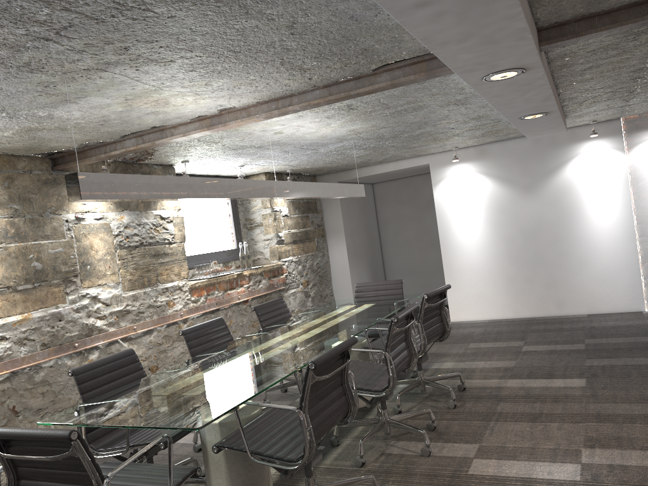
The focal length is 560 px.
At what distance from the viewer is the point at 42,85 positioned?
94.3 inches

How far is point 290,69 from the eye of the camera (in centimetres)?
267

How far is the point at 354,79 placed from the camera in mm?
2968

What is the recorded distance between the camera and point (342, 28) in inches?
87.2

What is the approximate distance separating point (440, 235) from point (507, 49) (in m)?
4.88

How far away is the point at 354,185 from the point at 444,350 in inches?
80.0

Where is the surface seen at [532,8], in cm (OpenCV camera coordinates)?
(85, -96, 229)

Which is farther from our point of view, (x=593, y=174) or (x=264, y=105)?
(x=593, y=174)

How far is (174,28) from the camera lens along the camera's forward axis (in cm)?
198

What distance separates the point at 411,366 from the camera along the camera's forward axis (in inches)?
143

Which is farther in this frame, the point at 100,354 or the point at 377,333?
the point at 377,333

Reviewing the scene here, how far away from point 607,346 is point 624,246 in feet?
5.67

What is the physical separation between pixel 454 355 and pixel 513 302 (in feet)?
5.72

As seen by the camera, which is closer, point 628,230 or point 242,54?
point 242,54

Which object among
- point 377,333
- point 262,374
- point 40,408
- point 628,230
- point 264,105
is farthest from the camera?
point 628,230

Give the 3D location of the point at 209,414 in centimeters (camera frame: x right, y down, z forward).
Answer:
(-46, 68, 224)

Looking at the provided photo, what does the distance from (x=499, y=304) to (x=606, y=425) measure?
3.61 meters

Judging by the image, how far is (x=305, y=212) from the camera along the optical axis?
24.1ft

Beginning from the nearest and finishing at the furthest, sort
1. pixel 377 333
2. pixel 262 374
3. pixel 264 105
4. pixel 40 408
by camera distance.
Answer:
pixel 262 374
pixel 264 105
pixel 40 408
pixel 377 333

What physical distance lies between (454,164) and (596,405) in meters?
3.91

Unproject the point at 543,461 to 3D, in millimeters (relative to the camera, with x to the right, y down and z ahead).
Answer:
(1164, 1157, 2970)

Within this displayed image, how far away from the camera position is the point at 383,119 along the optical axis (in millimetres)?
4300

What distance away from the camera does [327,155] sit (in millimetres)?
5917
